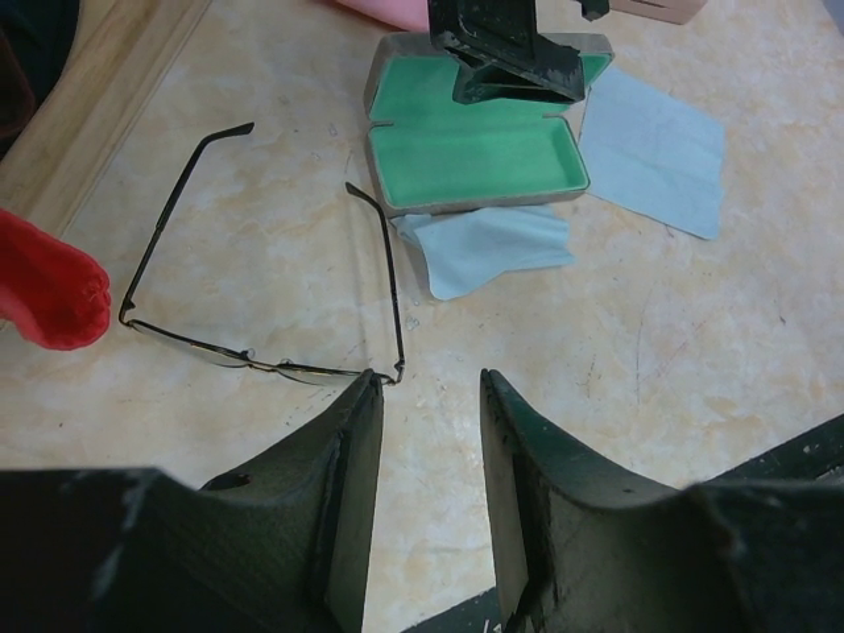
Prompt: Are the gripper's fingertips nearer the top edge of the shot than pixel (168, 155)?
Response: no

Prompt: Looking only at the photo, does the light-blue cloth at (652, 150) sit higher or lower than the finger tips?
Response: higher

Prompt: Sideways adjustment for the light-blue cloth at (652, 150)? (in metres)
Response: right: 0.186 meters

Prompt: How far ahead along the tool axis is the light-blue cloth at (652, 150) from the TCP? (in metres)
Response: around 0.309 meters

